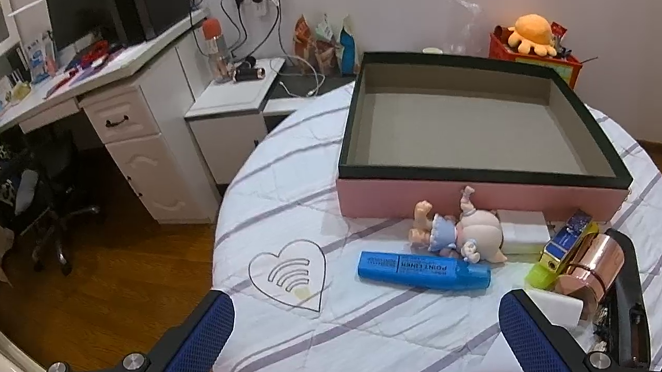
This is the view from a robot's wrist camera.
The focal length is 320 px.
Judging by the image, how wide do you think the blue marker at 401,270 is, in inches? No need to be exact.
~1 inch
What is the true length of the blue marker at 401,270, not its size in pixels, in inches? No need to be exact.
~4 inches
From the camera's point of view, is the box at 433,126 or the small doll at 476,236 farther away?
the box
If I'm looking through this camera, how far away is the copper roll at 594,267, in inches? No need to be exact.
~8 inches
